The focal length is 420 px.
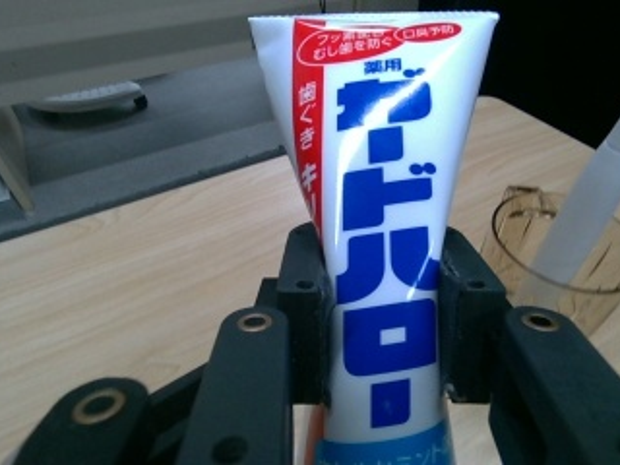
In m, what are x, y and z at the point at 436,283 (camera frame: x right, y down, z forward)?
(0.027, 0.011, 0.087)

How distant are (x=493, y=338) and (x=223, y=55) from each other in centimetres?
136.2

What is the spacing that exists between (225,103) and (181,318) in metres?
1.538

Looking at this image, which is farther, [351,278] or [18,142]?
[18,142]

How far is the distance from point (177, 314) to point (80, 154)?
1365mm

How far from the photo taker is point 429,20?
82 millimetres

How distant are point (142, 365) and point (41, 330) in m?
0.082

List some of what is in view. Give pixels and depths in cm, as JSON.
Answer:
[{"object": "toothpaste tube", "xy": [380, 243], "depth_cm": 8.6}]

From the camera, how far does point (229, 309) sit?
30.8 centimetres

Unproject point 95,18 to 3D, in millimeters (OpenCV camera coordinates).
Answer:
(-537, -538, 1073)

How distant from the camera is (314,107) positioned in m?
0.086

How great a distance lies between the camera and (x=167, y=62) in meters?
1.225

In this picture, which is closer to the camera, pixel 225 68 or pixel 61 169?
pixel 61 169

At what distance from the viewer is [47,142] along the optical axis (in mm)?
1496

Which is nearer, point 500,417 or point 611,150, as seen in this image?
point 500,417

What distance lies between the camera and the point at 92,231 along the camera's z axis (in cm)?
36.8

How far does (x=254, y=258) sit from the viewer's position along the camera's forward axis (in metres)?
0.343

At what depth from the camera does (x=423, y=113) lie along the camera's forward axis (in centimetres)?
8.4
